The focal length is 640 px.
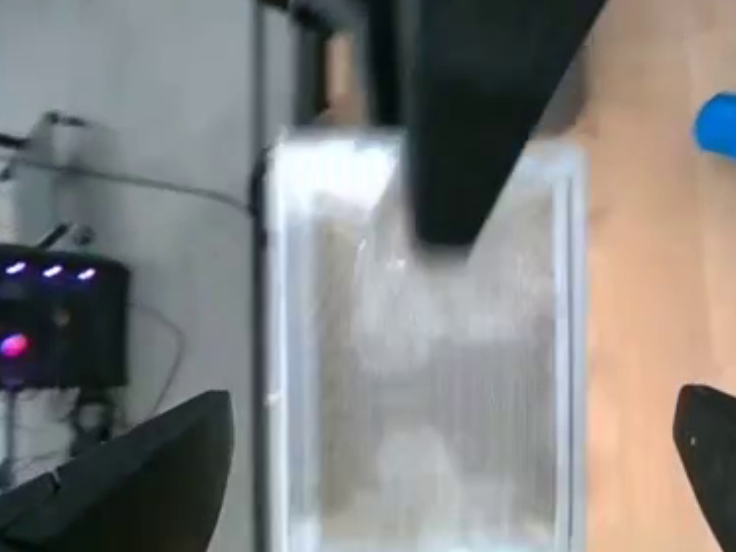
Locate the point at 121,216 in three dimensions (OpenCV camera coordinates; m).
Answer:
(-0.958, -0.230, 2.538)

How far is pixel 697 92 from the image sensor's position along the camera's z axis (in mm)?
308

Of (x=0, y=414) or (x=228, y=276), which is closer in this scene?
(x=228, y=276)

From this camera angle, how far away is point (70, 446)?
2561 mm

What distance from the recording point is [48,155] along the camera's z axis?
9.779 feet

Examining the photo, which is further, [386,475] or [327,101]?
[327,101]

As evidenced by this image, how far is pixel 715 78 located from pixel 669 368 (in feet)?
0.465

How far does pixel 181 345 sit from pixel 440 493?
2.141 m

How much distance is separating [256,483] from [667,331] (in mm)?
1688

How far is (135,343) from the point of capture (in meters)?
2.369

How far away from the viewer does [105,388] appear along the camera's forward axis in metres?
2.368

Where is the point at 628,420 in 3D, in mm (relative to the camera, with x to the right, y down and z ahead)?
(131, 73, 315)

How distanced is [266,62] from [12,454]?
1.988 metres

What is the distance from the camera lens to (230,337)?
1.973m

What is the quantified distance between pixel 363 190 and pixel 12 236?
132.53 inches

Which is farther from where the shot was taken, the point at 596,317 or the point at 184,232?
the point at 184,232

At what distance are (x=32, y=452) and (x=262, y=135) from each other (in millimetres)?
1770

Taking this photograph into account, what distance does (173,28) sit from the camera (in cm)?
242.1

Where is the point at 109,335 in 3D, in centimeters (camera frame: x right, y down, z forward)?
(-95.1, 22.0, 238.8)

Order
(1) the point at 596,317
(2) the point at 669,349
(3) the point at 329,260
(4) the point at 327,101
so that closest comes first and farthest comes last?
(3) the point at 329,260, (2) the point at 669,349, (1) the point at 596,317, (4) the point at 327,101

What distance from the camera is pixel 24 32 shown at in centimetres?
339.8

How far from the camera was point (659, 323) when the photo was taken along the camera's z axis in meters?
0.309

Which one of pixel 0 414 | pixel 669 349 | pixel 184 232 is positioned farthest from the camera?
pixel 0 414
